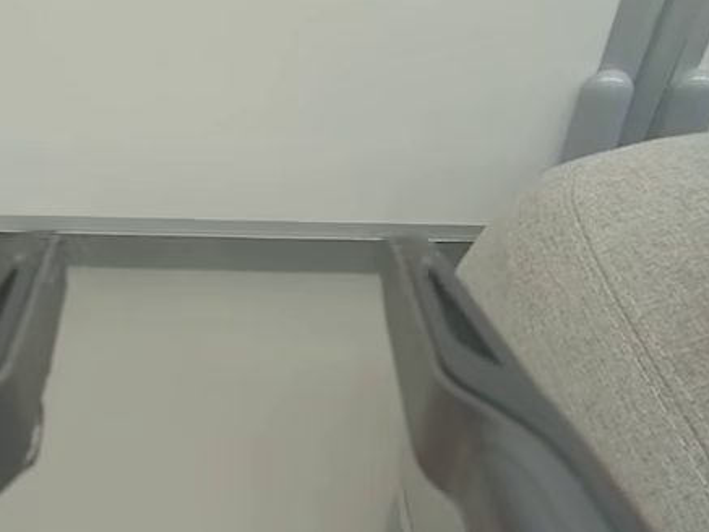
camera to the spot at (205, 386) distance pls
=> 68.0 cm.
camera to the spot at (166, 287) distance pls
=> 76.0 cm.
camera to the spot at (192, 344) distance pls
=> 71.1 cm.
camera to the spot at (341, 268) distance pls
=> 81.0 cm.
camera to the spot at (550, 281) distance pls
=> 35.8 cm.
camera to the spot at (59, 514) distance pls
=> 57.5 cm.
